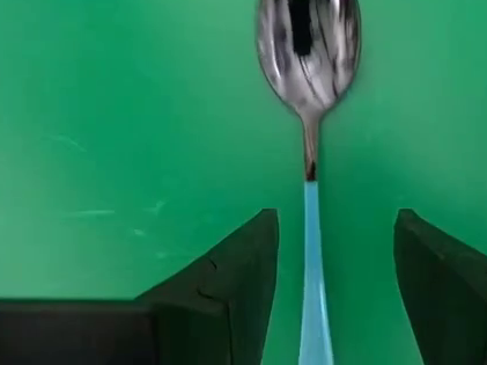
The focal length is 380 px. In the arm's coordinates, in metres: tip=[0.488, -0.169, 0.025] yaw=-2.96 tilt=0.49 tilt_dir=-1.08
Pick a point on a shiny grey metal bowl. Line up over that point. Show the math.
Shiny grey metal bowl: pixel (308, 28)
Where the gripper would land: (340, 218)
Offset right in the picture ≈ -0.009 m
Offset up in the picture ≈ 0.060 m
Picture right, in the arm's axes = (cos(yaw), sin(yaw)) = (cos(-2.96), sin(-2.96)) = (-0.984, -0.181)
Picture up, in the arm's axes = (-sin(yaw), cos(yaw)) = (0.181, -0.984)
Move = offset right × picture right + offset up × picture up = -0.009 × (-0.984, -0.181) + 0.060 × (0.181, -0.984) = (0.020, -0.057) m
New position = tip + move = (0.488, -0.169) + (0.020, -0.057) = (0.508, -0.226) m
Distance to move = √(0.020² + (-0.057)²) = 0.060 m
Lined up to begin with (within 0.02 m)? 0.060 ≥ 0.02, so no
